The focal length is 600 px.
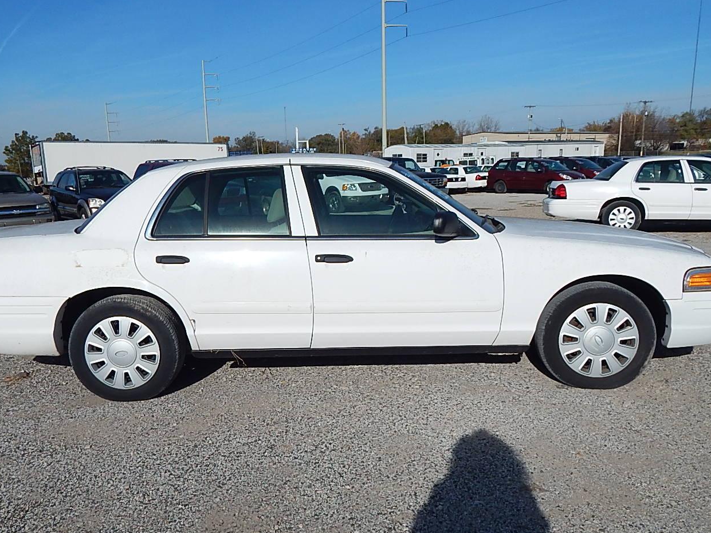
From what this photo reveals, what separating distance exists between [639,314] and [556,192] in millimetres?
9116

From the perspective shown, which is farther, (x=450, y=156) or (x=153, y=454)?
(x=450, y=156)

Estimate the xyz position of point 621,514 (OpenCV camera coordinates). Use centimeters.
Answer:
(127, 118, 287)

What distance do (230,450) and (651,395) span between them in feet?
9.58

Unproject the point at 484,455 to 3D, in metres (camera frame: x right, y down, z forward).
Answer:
(0.73, 1.08, 3.42)

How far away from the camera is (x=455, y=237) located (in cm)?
413

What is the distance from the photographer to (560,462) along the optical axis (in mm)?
3350

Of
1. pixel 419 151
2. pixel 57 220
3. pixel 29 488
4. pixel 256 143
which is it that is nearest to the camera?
pixel 29 488

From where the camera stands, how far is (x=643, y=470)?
3261 millimetres

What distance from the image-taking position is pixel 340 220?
4201mm

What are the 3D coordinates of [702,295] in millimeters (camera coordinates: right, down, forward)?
(2426, 209, 4311)

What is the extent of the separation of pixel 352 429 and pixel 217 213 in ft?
5.69

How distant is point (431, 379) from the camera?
14.9 ft

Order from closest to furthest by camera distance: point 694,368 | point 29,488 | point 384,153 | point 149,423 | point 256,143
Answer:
point 29,488
point 149,423
point 694,368
point 384,153
point 256,143

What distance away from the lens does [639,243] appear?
14.7 ft

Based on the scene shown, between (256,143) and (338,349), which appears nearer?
(338,349)

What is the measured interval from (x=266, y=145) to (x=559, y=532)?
78.8 meters

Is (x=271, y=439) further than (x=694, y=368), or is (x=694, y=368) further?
(x=694, y=368)

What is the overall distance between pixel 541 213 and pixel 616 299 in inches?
551

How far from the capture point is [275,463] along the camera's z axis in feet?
11.0

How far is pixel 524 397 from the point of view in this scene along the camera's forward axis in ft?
13.8

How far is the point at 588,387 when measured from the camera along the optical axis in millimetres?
4319

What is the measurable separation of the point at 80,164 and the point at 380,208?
33066mm
